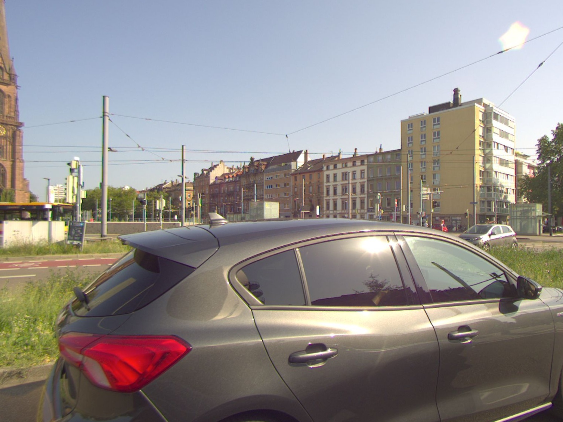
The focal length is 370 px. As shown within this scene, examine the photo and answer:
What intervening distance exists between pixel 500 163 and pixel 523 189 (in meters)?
10.0

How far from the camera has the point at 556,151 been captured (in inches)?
2563

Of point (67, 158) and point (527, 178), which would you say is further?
point (527, 178)

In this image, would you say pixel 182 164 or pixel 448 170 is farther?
pixel 448 170

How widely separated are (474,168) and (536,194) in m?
10.7

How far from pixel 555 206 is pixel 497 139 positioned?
18466mm

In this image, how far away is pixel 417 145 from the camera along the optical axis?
7487 centimetres

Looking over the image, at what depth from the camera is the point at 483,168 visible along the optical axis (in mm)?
68767

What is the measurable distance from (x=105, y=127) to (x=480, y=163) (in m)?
69.1

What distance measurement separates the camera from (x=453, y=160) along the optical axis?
68713 millimetres

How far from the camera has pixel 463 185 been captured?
220ft

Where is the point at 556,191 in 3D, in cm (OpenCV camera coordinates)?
(4901, -335, 6327)

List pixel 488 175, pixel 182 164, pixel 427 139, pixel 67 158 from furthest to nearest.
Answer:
pixel 427 139, pixel 488 175, pixel 182 164, pixel 67 158

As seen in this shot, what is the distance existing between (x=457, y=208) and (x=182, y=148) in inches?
2224

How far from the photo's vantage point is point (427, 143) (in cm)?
7289

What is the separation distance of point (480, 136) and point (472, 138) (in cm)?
374

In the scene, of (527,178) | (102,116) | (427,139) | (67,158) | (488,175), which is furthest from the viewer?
(427,139)

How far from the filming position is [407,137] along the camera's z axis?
76690 mm

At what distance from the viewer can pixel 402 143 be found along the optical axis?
3047 inches

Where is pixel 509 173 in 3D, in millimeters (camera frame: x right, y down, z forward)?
(47117, -7356, 73902)

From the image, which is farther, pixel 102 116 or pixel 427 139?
pixel 427 139

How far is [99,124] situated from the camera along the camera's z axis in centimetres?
1813

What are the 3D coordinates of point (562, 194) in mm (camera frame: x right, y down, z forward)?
(44988, -2604, 56679)
